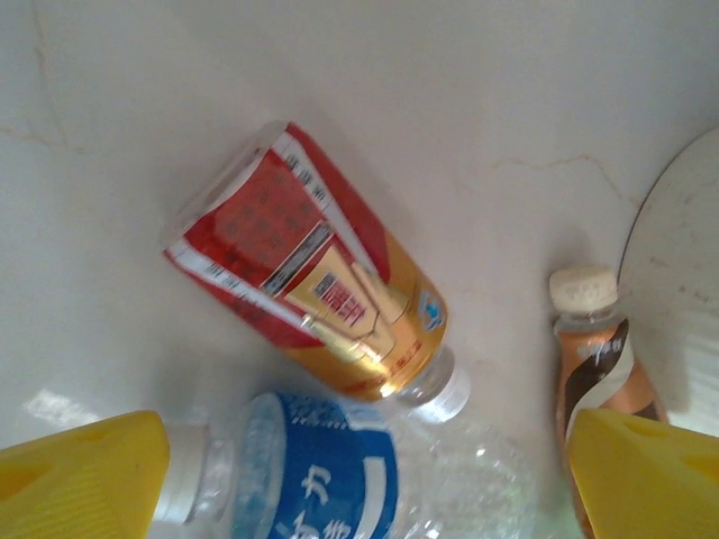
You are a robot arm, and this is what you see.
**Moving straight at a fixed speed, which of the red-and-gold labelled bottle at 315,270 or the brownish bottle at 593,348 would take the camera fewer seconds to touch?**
the red-and-gold labelled bottle

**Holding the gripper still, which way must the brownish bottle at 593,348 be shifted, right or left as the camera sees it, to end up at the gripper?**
left

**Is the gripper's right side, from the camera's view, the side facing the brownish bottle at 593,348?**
yes

